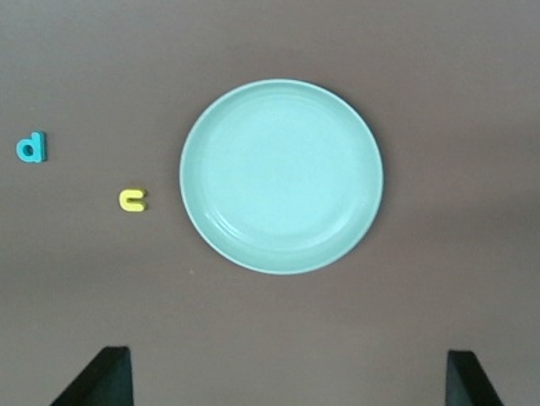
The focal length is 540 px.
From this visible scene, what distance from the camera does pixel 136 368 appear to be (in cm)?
64.3

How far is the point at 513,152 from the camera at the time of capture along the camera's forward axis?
20.47 inches

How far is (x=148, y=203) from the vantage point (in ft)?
1.892

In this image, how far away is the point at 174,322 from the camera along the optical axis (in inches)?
24.38

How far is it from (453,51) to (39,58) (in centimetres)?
40.5

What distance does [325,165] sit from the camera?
53.9cm

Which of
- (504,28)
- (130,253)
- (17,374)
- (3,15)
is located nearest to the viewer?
(504,28)

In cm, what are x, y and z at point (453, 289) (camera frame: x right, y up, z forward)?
(20.1, -9.5, 57.3)

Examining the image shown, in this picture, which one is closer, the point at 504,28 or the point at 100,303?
the point at 504,28

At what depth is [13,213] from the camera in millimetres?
595

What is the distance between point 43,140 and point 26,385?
11.74 inches

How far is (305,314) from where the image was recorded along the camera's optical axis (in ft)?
1.970

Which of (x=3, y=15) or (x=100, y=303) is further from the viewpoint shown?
(x=100, y=303)

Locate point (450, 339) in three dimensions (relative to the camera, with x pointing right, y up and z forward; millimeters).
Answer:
(204, -153, 593)

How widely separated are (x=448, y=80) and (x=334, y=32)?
121mm

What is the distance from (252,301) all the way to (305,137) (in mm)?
195

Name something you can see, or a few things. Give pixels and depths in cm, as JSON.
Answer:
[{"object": "green plate", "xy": [281, 176], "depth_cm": 54.8}]

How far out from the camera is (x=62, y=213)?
59.0 cm
